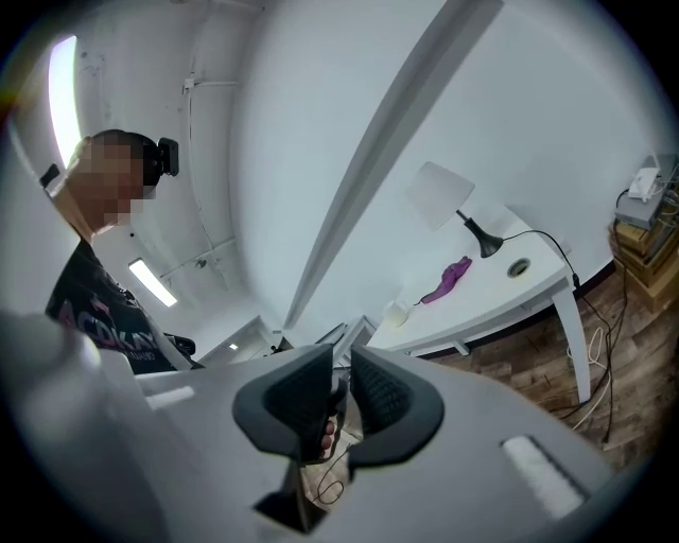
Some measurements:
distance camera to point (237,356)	3.6 m
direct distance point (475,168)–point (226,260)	3.7 m
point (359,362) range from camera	0.1 m
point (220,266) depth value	2.7 m
